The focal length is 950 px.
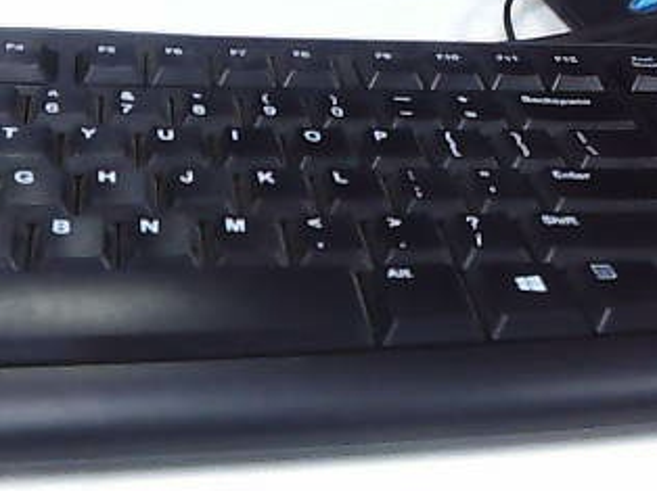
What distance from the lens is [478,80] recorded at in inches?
10.69

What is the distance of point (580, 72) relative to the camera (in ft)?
0.927

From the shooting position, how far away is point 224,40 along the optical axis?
277 millimetres

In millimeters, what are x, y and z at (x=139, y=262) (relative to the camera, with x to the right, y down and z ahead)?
(-39, 3, 196)

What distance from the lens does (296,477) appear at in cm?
18.7

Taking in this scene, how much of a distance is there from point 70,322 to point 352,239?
0.063 metres

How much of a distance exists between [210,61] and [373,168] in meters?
0.066

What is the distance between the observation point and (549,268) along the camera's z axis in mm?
212

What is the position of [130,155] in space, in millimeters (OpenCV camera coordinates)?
(-47, -22, 225)

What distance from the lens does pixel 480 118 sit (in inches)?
10.03

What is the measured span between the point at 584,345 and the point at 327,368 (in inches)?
2.16

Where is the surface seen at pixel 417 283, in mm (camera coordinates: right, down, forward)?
(19, 8, 203)

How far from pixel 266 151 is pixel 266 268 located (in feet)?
0.145

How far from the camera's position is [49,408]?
174 millimetres

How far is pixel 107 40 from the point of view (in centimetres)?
27.1

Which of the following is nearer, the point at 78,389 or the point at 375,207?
the point at 78,389

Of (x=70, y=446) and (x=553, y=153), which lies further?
(x=553, y=153)

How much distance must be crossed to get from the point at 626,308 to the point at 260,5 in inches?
8.36

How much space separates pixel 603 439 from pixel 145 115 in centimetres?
13.2

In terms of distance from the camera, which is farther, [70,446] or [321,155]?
[321,155]

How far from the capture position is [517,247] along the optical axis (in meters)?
0.216
